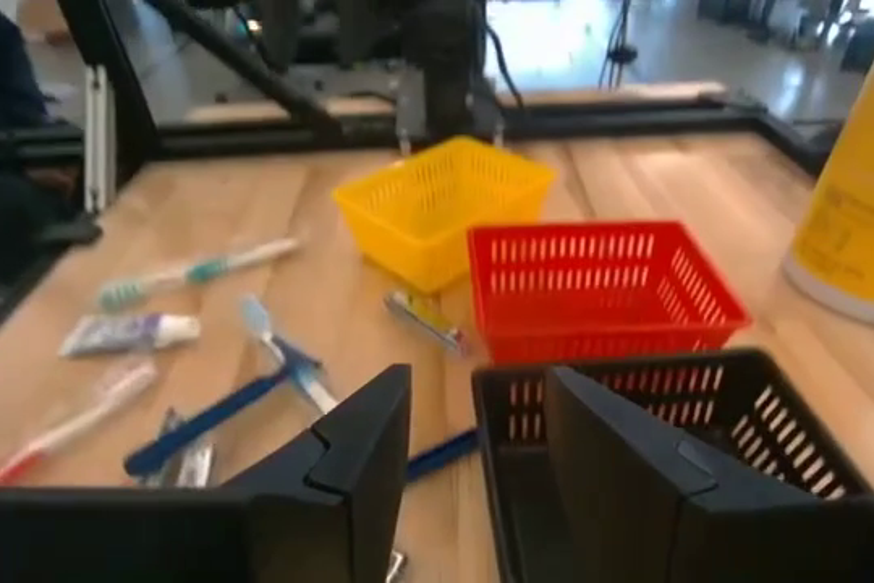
Question: Am I to the right of the toothbrush at [125, 292], meaning I should slide left? Answer yes or no.
Answer: Yes.

Question: If I wanted my jaws lined up with the white toothpaste tube at [149, 331], how far would I slide sideways? Measure in inches. A rough figure will do. Answer in a sentence.
Answer: Measured sideways from the fingers, the position of the white toothpaste tube at [149, 331] is 8 inches left.

Question: Measured only along the gripper's pointing direction, how far away from the fingertips is the white toothpaste tube at [149, 331]? Measure in inches. A rough figure will do. Answer in a sentence.
Answer: The forward distance from the fingertips along the tool axis to the white toothpaste tube at [149, 331] is 9 inches.

